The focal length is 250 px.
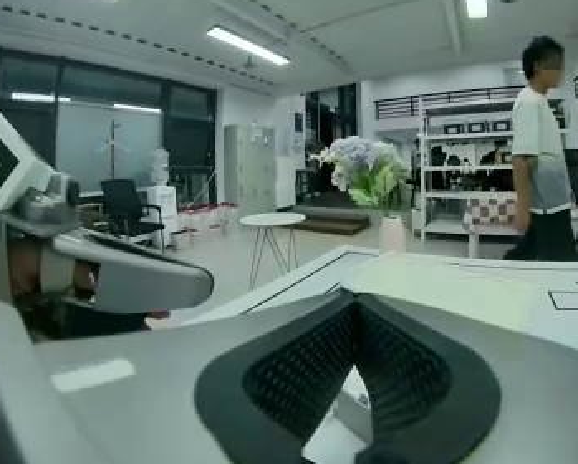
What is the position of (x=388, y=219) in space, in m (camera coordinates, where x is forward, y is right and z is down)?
(0.497, 0.206, -0.021)

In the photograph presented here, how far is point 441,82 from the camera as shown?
12.074ft

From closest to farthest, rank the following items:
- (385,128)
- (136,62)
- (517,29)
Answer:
(517,29) < (136,62) < (385,128)

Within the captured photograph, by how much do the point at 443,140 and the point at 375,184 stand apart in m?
3.149

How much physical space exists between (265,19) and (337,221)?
3040 mm

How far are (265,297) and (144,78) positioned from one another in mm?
4442

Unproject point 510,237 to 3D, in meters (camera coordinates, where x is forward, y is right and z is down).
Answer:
(2.318, 2.649, 0.217)

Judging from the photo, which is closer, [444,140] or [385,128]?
[444,140]

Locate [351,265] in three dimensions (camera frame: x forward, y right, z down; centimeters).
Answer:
(59.7, 14.8, 8.5)

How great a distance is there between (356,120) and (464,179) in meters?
2.541

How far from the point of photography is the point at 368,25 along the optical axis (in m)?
2.241

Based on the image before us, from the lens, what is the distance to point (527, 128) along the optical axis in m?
0.717

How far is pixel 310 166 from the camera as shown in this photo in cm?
515.8

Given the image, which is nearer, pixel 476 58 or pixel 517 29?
pixel 517 29

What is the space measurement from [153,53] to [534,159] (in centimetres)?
462.5

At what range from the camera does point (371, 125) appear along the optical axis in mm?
4563

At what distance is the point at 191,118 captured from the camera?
4.098 meters

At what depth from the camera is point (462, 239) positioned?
9.190 feet

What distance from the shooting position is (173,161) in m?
4.011

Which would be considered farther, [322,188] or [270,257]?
[322,188]

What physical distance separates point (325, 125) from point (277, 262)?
3.244 metres

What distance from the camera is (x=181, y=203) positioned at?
4244 mm

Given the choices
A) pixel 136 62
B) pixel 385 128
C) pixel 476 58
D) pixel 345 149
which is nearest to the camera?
pixel 345 149
